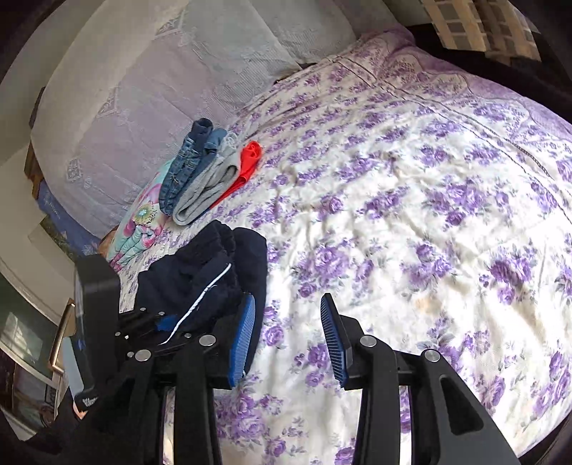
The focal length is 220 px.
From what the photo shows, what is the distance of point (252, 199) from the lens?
1.300 feet

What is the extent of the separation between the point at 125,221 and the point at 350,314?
88.1 centimetres

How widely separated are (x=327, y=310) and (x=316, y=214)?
0.185 m

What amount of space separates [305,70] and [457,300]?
0.741 metres

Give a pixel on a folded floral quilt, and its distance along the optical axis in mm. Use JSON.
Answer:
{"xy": [139, 225], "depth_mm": 571}

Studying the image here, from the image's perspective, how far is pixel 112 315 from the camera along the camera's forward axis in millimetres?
108

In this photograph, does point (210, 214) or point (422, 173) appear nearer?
point (422, 173)

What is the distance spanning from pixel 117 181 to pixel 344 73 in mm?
1100

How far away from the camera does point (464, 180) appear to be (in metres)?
0.170

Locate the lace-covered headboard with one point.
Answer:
[150, 72]

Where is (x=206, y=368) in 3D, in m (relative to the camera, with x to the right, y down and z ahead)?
(-0.027, 0.042, 0.062)

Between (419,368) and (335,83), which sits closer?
(419,368)

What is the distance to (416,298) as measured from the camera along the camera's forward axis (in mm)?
141

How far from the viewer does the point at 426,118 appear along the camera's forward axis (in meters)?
0.273

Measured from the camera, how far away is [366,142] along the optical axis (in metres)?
0.319

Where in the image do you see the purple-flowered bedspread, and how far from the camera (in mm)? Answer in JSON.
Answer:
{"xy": [410, 214], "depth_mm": 190}

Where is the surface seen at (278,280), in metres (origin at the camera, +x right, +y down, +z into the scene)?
(-0.009, 0.041, 0.240)

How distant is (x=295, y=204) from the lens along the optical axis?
31.3 centimetres

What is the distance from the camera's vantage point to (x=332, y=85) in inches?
20.44
